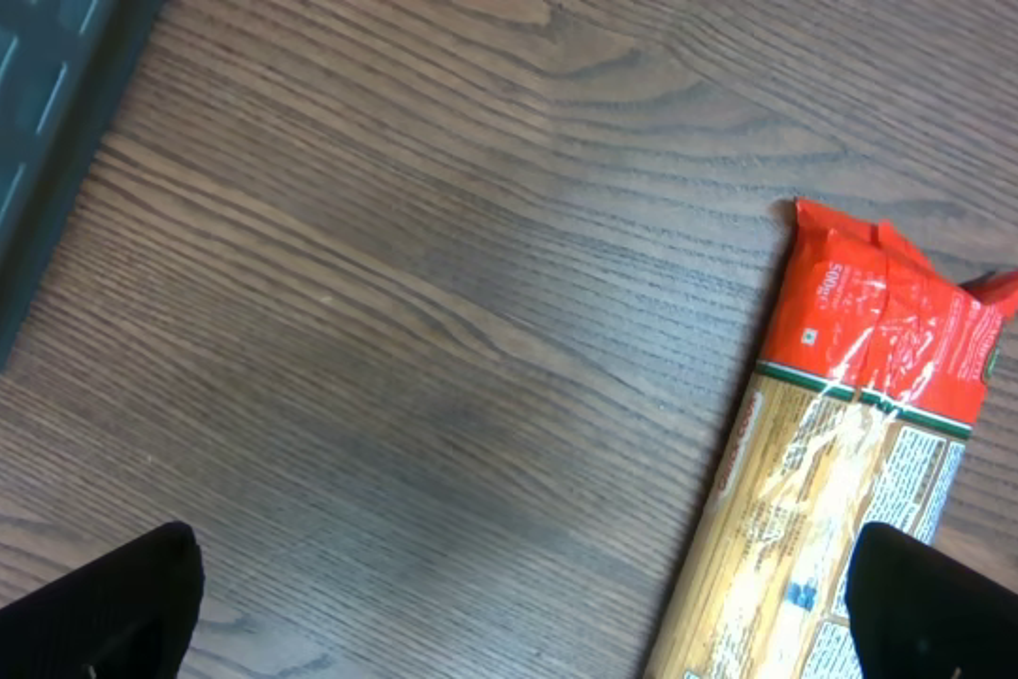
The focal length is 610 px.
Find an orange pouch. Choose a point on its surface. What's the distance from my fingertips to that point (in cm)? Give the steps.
Where the fingertips would meet: pixel (508, 559), depth ≈ 9.5 cm
Orange pouch: pixel (866, 389), depth ≈ 22.1 cm
Ahead = object depth - fingertip depth = 22.1 - 9.5 = 12.6 cm
Right of the fingertips ≈ 12.9 cm
Down from the fingertips ≈ -1.7 cm
Distance = sqrt(ahead^2 + right^2 + down^2) = sqrt(12.6^2 + 12.9^2 + (-1.7)^2) = 18.1 cm
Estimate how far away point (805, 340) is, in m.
0.227
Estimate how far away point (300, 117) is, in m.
0.252
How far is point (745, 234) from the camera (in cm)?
25.2
